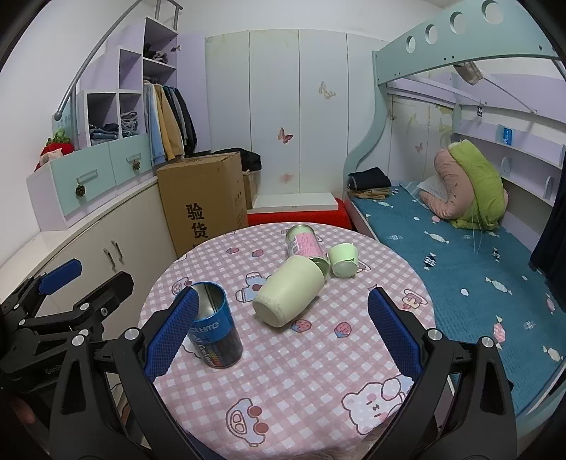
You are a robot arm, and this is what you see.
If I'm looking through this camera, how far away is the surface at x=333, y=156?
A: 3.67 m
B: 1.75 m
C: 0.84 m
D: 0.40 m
B
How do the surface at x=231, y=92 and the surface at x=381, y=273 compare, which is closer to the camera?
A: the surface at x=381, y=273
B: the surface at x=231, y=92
A
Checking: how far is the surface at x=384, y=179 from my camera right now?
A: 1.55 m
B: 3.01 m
A
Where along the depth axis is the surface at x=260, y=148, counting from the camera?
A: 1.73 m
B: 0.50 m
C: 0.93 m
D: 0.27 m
A
